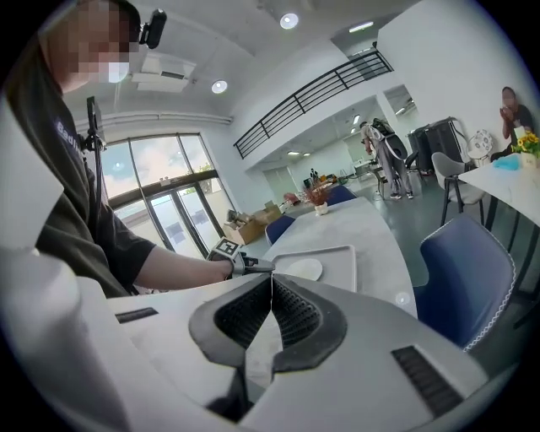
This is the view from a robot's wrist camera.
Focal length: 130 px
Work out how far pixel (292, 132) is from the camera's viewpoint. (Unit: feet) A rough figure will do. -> Depth: 12 feet.
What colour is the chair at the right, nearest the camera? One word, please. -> Blue
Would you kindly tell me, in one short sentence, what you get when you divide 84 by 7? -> Dividing 84 by 7 gives 12.
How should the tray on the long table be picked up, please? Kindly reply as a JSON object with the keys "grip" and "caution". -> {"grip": "Hold it by its raised rim, ideally on two opposite sides", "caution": "Keep it level so that the round item on it doesn't slide off"}
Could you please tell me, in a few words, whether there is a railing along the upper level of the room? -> Yes, there is.
